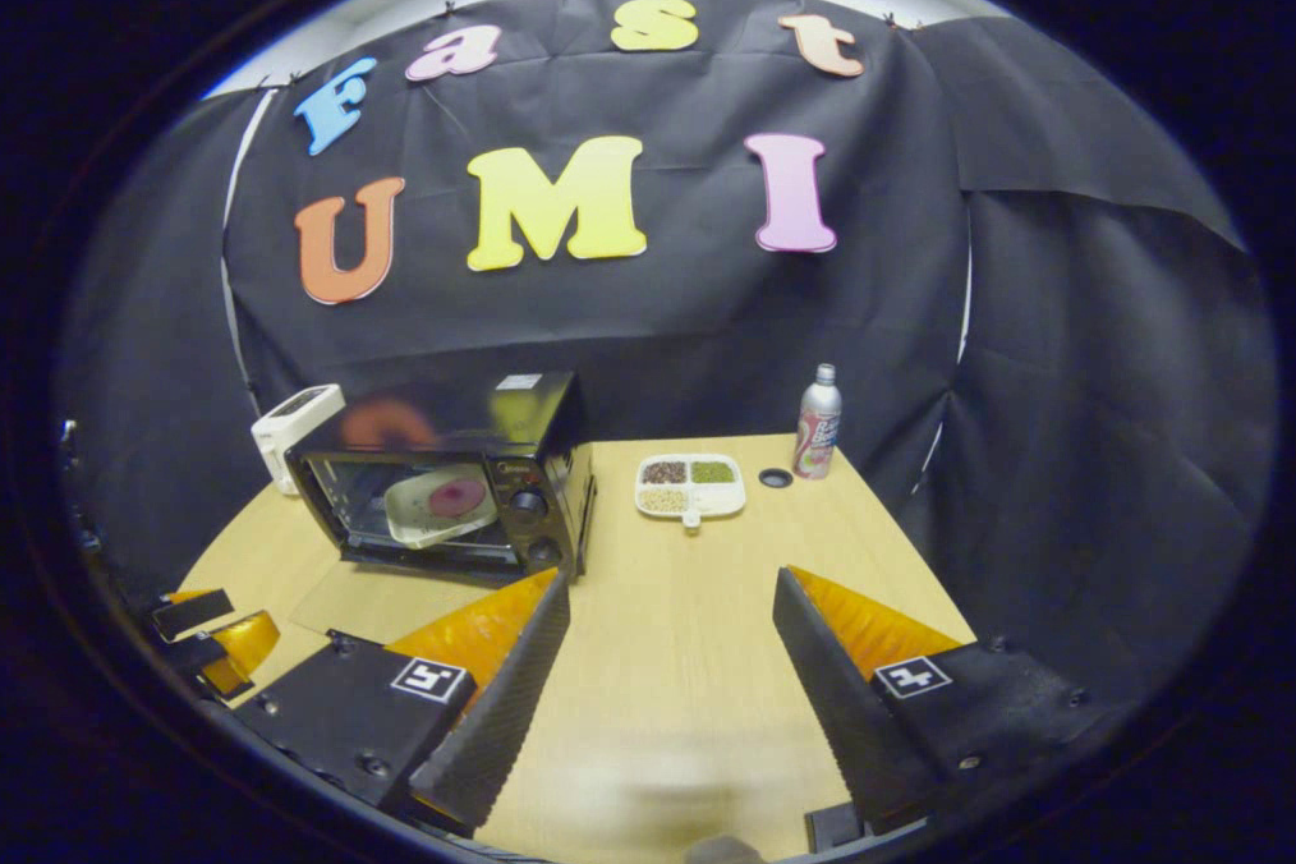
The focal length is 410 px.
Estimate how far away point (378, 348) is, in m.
0.698
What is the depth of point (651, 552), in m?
0.473
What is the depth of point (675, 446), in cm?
74.0
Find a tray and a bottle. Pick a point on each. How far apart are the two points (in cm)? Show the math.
Tray: pixel (686, 497), depth ≈ 55.6 cm
Bottle: pixel (822, 399), depth ≈ 54.5 cm
Offset across the image ≈ 24.6 cm
Depth offset = 55.6 - 54.5 = 1.1 cm
Total distance = sqrt(offset across the image^2 + depth offset^2) = sqrt(24.6^2 + 1.1^2) = 24.6 cm
